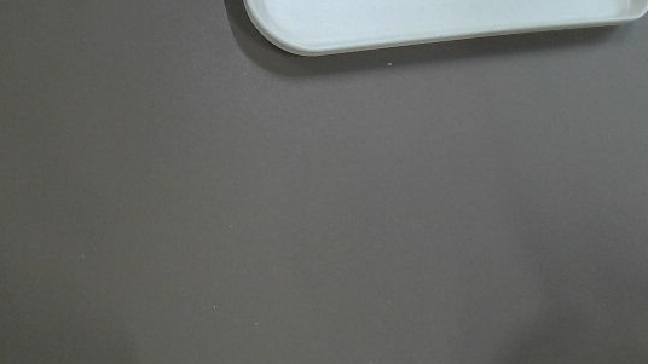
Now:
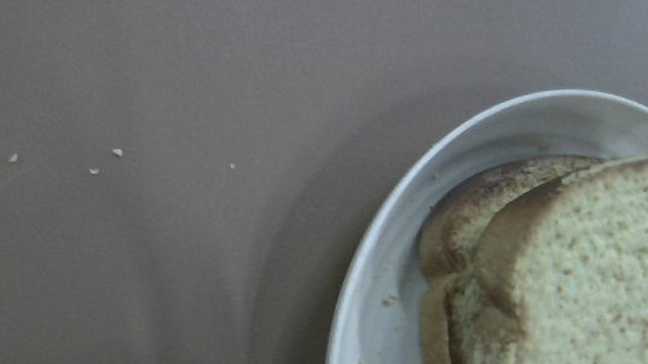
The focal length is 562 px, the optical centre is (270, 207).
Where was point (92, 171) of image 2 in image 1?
out of view
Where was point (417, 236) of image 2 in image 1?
out of view
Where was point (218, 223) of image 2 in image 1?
out of view
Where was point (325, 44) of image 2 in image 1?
out of view
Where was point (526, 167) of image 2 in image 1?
out of view
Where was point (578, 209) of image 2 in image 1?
out of view
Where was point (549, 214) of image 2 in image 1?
out of view
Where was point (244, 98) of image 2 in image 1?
out of view
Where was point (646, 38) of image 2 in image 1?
out of view
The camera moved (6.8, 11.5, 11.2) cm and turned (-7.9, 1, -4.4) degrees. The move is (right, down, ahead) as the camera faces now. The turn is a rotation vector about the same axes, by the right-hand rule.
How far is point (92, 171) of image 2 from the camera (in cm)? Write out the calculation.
In image 1: out of view, so can't triangulate
Depth ≈ 16.5 cm
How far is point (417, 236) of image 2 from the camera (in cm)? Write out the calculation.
In image 1: out of view, so can't triangulate
Depth ≈ 19.0 cm
